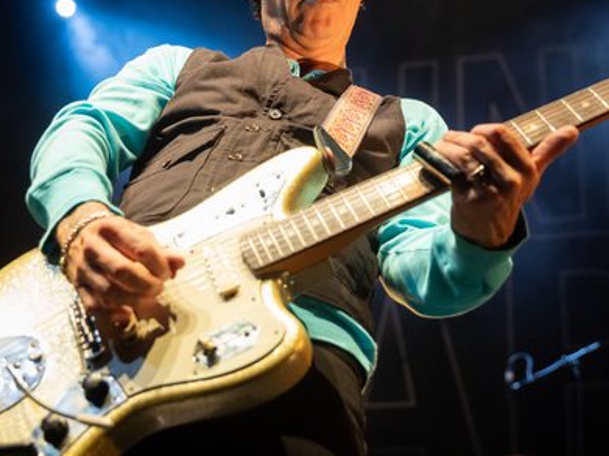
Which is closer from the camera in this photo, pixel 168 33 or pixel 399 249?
pixel 399 249

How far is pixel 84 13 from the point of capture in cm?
873

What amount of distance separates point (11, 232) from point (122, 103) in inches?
243

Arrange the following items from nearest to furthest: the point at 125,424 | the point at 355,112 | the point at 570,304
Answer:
the point at 125,424, the point at 355,112, the point at 570,304

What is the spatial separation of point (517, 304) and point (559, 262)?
50cm

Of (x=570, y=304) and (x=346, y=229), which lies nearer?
(x=346, y=229)

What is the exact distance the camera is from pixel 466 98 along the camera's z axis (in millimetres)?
7950

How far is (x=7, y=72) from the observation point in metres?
8.77

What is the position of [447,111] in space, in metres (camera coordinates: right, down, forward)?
(1.29, -1.05, 7.96)

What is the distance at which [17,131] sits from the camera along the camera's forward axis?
28.2 feet

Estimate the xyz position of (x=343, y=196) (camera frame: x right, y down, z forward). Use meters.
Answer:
(0.09, -0.08, 2.16)

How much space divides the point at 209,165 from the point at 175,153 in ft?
0.43

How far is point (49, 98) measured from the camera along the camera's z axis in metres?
8.57

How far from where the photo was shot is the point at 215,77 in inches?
102

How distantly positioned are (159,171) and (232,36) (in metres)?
6.18

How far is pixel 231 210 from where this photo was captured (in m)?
2.17

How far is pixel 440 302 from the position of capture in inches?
89.3

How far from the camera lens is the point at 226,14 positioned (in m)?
8.44

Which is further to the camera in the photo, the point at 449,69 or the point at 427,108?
the point at 449,69

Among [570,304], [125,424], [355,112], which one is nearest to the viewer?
[125,424]

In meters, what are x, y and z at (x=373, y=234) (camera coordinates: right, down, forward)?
(0.20, 0.02, 2.64)

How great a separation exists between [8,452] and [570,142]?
4.58ft

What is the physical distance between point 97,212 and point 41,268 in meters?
0.26
